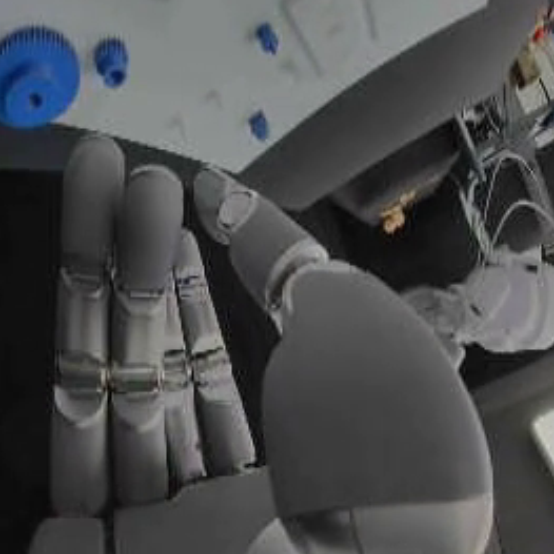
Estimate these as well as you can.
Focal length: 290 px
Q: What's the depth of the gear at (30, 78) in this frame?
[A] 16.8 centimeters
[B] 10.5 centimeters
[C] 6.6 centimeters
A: [B]
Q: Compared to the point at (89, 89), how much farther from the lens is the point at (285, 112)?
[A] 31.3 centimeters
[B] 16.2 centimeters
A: [B]
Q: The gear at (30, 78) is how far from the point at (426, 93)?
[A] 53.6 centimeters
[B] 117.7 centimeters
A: [A]
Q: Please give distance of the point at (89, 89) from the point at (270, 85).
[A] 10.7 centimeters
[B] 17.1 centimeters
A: [B]
